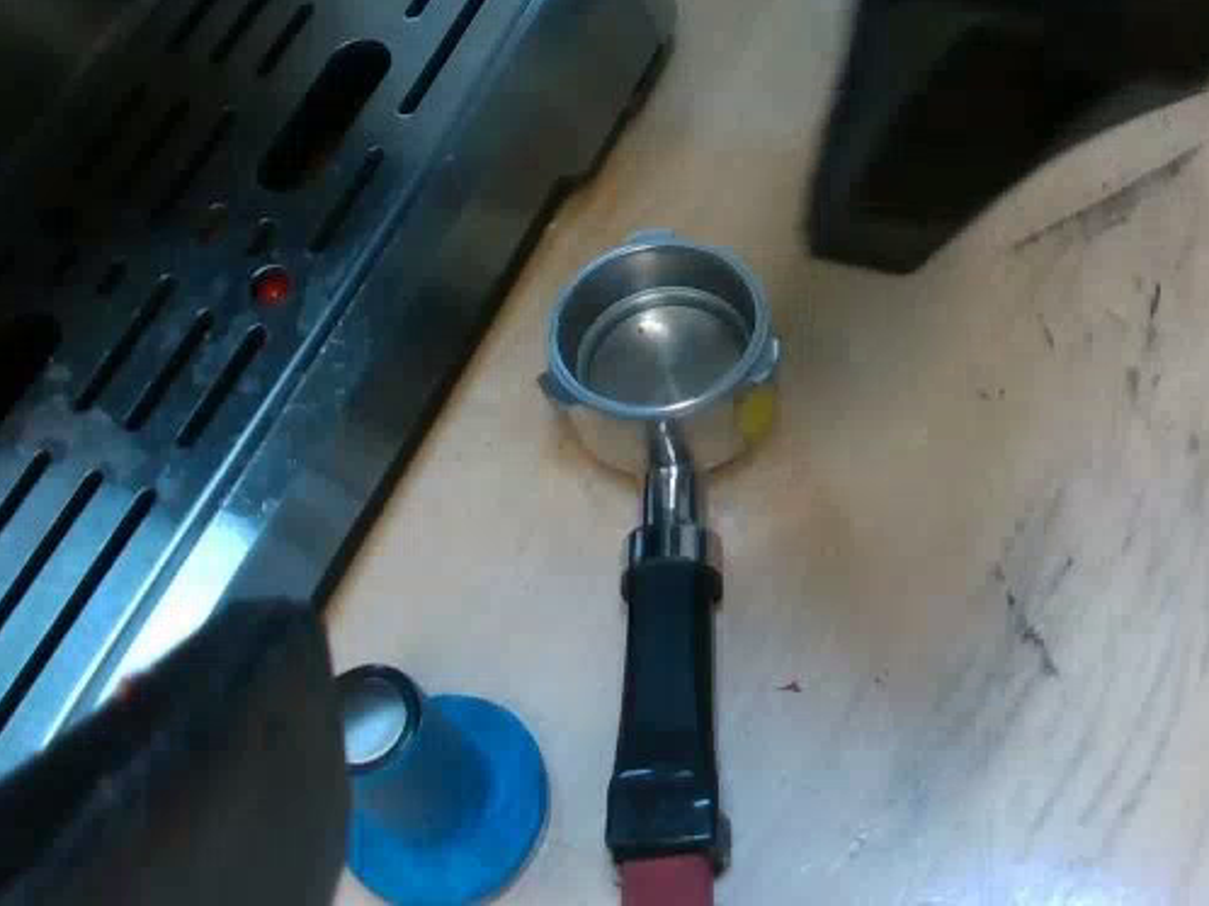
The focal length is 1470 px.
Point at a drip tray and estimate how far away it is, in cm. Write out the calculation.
Location: (239, 263)
Opposite edges: (10, 174), (416, 436)
Size in pixels = √((416 − 10)² + (436 − 174)²) = 483 px
True size ≈ 13.3 cm
Depth = focal length × true size ÷ size in pixels = 1470 × 13.3 ÷ 483 = 40.5 cm
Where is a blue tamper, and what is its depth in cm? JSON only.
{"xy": [450, 785], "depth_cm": 32.4}
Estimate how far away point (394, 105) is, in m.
0.408
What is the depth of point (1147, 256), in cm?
42.2
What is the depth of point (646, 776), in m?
0.332
